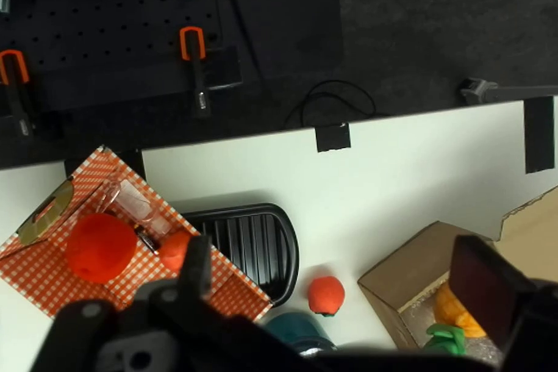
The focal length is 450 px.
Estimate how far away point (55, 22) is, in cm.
52.8
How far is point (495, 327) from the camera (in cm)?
13.1
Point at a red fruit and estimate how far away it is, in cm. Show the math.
Pixel: (327, 290)
Edges: (326, 277), (326, 315)
Apparent size = 315 - 277 = 38 px
Real size: about 5.3 cm
Distance from the camera = focal length * real size / apparent size = 450 * 5.3 / 38 = 62.8 cm
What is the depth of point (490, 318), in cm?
13.4
